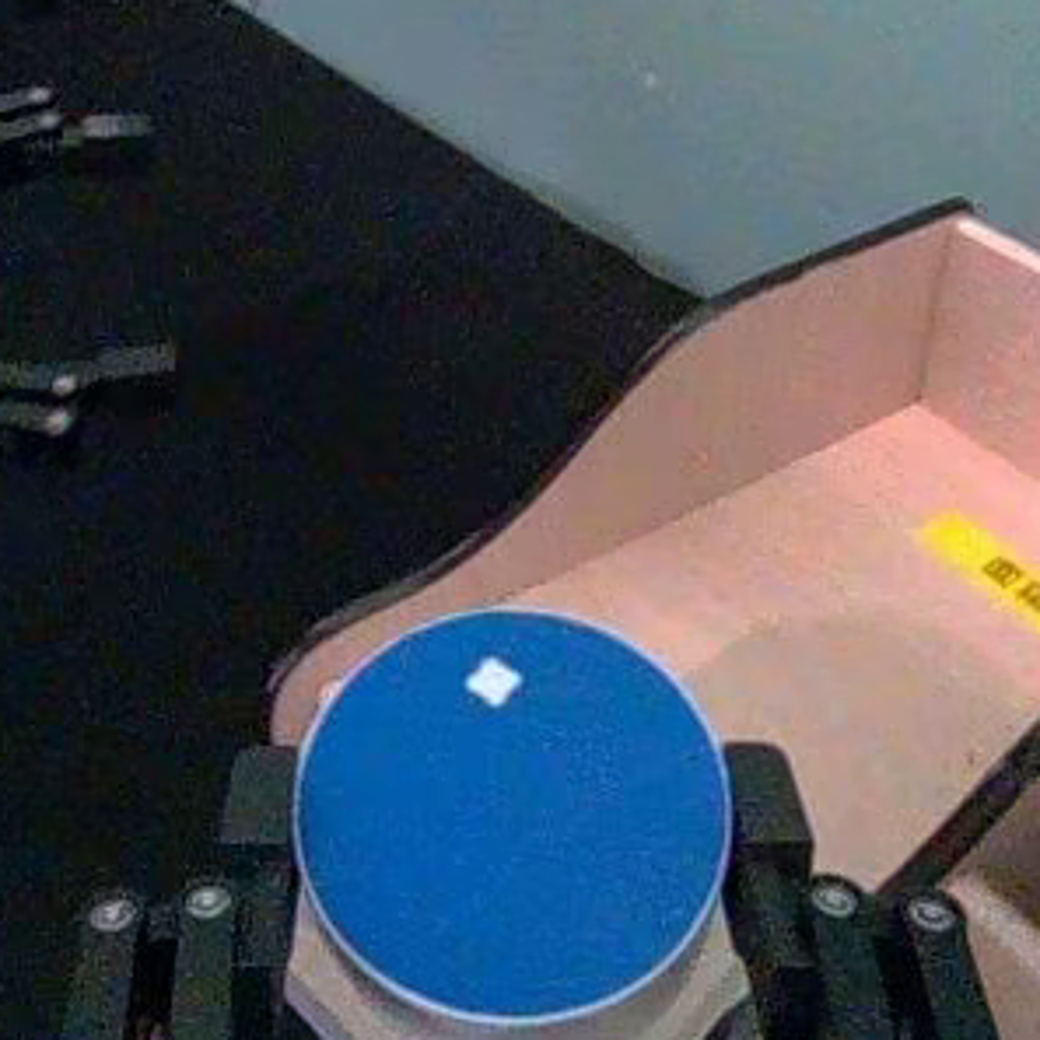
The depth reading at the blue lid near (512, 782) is 14.9cm.
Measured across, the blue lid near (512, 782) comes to 4.6cm.
